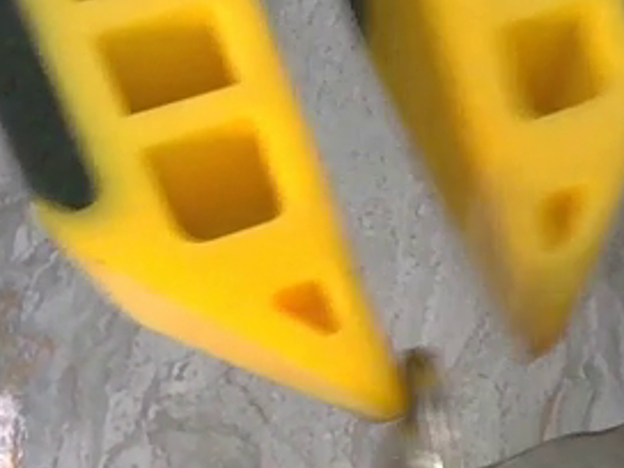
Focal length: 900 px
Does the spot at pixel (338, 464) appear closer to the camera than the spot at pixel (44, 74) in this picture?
No

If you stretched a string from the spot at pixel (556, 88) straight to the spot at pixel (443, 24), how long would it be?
0.7 in

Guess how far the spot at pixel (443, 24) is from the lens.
3.5 in

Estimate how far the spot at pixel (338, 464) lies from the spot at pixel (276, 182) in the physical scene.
8.0 in

